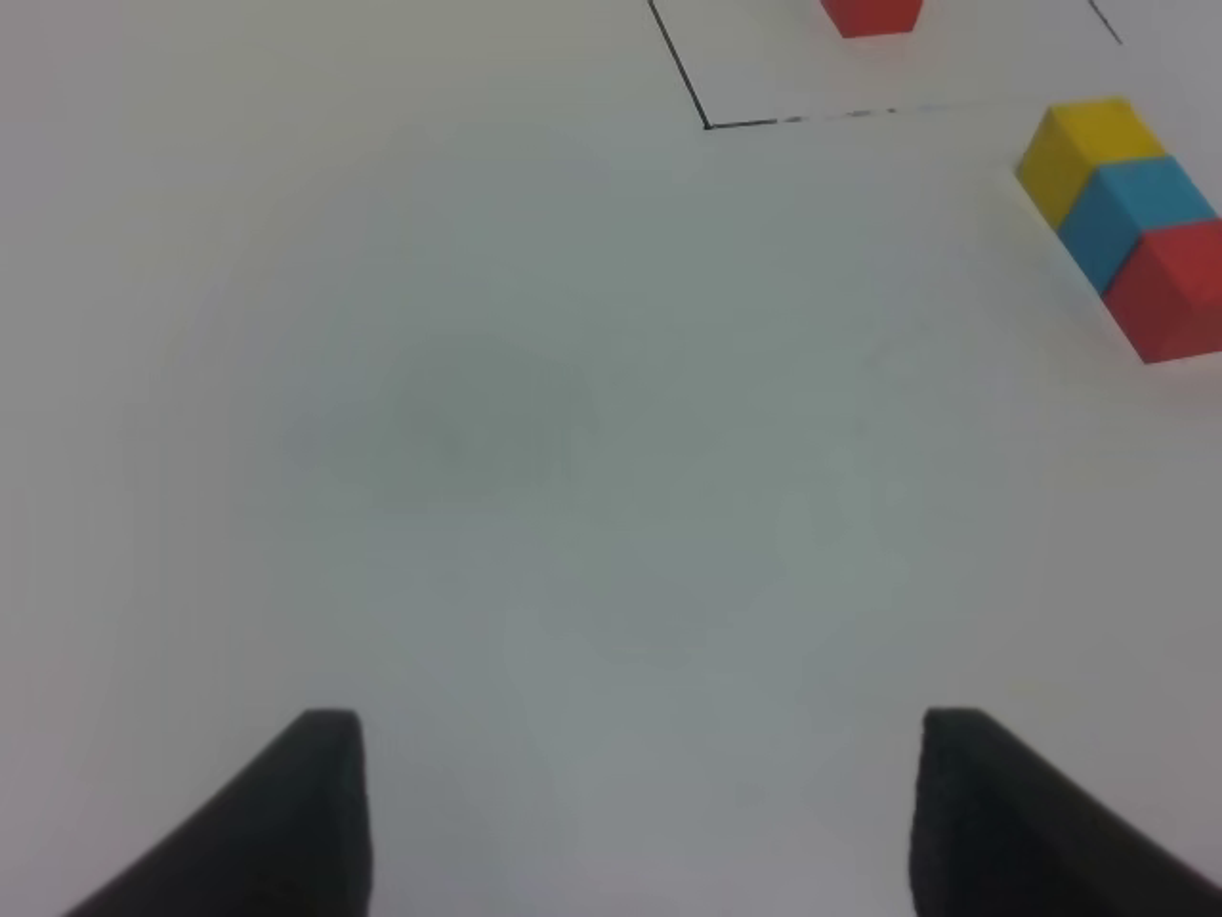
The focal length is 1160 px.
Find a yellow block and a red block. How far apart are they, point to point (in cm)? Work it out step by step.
Yellow block: pixel (1083, 134), depth ≈ 48.4 cm
Red block: pixel (1165, 297), depth ≈ 44.8 cm
Gap in the image plane ≈ 7.4 cm
Depth gap = 48.4 - 44.8 = 3.6 cm
Total distance = √(gap in the image plane² + depth gap²) = √(7.4² + 3.6²) = 8.2 cm
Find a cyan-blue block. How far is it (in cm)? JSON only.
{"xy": [1131, 199], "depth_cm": 46.6}
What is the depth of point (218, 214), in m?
0.467
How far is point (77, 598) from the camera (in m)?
0.368
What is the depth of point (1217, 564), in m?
0.411
